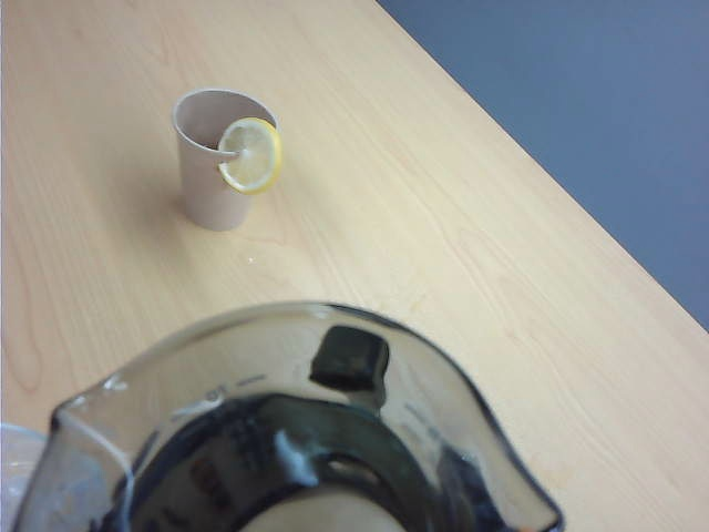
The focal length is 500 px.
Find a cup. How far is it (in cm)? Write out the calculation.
Location: (205, 111)
Edge pixels: (189, 217), (234, 92)
Apparent span = sqrt((234 - 189)^2 + (217 - 92)^2) = 133 px
Real span: about 10.7 cm
Distance = focal length * real span / apparent span = 500 * 10.7 / 133 = 40.2 cm
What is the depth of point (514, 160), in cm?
63.6
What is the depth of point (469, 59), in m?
0.70
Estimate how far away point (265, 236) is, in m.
0.44
